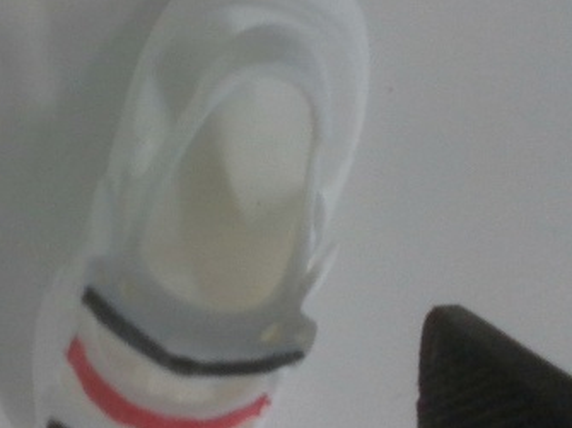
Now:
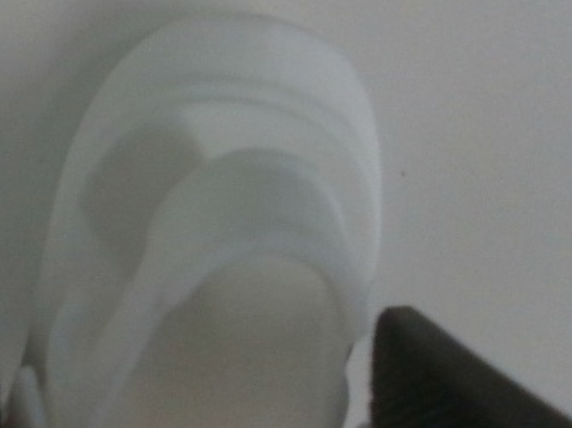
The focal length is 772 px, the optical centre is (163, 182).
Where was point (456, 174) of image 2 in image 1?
[434, 92]
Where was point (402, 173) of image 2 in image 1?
[393, 87]
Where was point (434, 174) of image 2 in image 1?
[417, 90]
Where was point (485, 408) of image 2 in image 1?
on the gripper
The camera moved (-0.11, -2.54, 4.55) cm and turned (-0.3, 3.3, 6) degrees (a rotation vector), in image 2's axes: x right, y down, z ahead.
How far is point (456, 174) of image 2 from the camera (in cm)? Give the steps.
Same point in image 1: (434, 92)
Lens distortion: small
Without the rotation = (434, 92) rotated by (0.3, -3.3, -6) degrees = (374, 64)
Shift in y = 64 − 174 = -110 px
Pixels from centre = 64 − 182 = -118 px
Depth = (focal length × move down − pixels from centre × move ahead) ÷ shift = (772 × (-2.54) − (-118) × 4.55) ÷ (-110) = (-1960.88 − (-536.9)) ÷ (-110) = -1423.98 ÷ (-110) = 12.9 cm
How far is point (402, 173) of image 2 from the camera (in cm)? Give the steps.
Same point in image 1: (393, 87)
Lens distortion: small
Without the rotation = (393, 87) rotated by (0.3, -3.3, -6) degrees = (334, 63)
Shift in y = 63 − 173 = -110 px
Pixels from centre = 63 − 182 = -119 px
Depth = (focal length × move down − pixels from centre × move ahead) ÷ shift = (772 × (-2.54) − (-119) × 4.55) ÷ (-110) = (-1960.88 − (-541.45)) ÷ (-110) = -1419.43 ÷ (-110) = 12.9 cm
